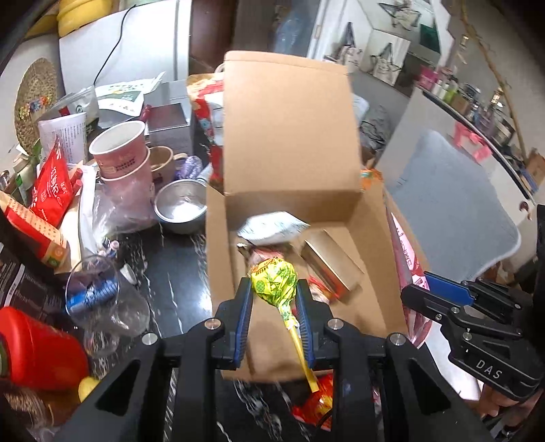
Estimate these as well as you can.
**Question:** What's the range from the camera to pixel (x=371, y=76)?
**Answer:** 144.7 centimetres

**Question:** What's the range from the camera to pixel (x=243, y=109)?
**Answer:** 26.5 centimetres

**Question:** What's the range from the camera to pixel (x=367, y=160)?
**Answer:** 160.5 centimetres

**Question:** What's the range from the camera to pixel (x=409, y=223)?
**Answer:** 52.6 centimetres

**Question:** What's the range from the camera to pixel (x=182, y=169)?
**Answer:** 35.9 centimetres

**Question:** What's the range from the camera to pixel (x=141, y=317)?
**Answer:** 23.8 centimetres

